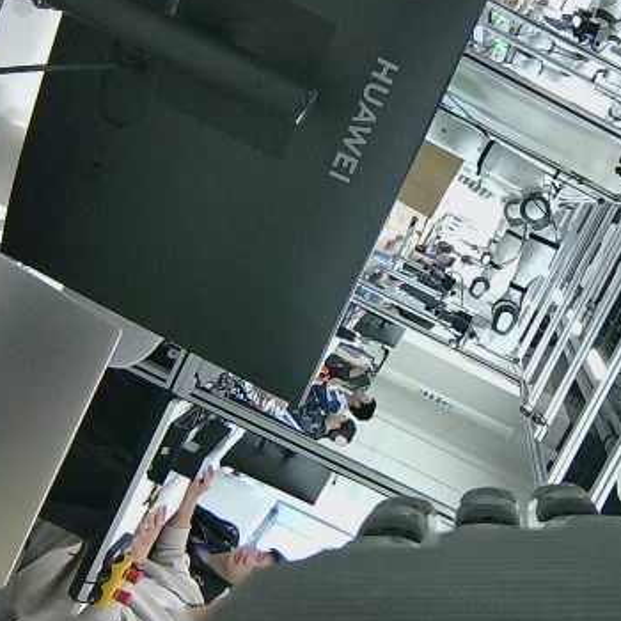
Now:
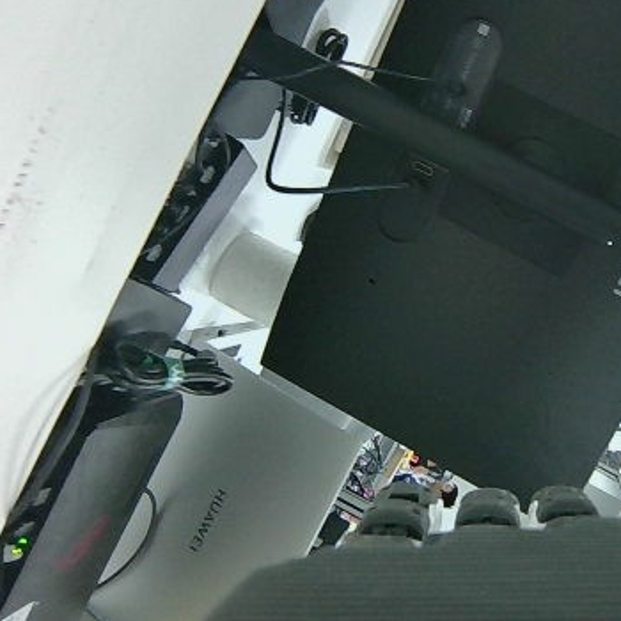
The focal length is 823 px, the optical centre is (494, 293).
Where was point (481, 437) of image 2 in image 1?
[217, 318]
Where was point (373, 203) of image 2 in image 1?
[92, 86]
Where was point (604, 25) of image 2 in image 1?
out of view
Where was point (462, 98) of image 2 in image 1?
out of view
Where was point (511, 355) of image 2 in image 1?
[238, 238]
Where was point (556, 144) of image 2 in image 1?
[264, 25]
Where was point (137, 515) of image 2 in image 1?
out of view
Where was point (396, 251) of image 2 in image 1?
[119, 134]
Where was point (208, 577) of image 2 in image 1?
out of view
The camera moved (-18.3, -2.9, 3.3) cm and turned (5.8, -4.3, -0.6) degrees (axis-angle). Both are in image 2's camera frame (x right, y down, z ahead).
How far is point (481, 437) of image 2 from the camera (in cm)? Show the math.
Match in image 1: (217, 318)
Lens distortion: small
Corrected for the turn = (217, 318) rotated by (-5.8, 4.3, 0.6) degrees = (282, 398)
Parallax in x = 282 - 481 = -199 px
Pixels from centre = 282 - 494 = -212 px
Depth = (focal length * move right - pixels from centre * move ahead) / parallax = (823 * (-18.3) - (-212) * 3.3) / (-199) = (-15060.9 - (-699.6)) / (-199) = -14361.3 / (-199) = 72.2 cm
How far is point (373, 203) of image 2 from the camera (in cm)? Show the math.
Match in image 1: (92, 86)
Lens distortion: small
Corrected for the turn = (92, 86) rotated by (-5.8, 4.3, 0.6) degrees = (175, 174)
Parallax in x = 175 - 373 = -198 px
Pixels from centre = 175 - 494 = -319 px
Depth = (focal length * move right - pixels from centre * move ahead) / parallax = (823 * (-18.3) - (-319) * 3.3) / (-198) = (-15060.9 - (-1052.7)) / (-198) = -14008.2 / (-198) = 70.7 cm
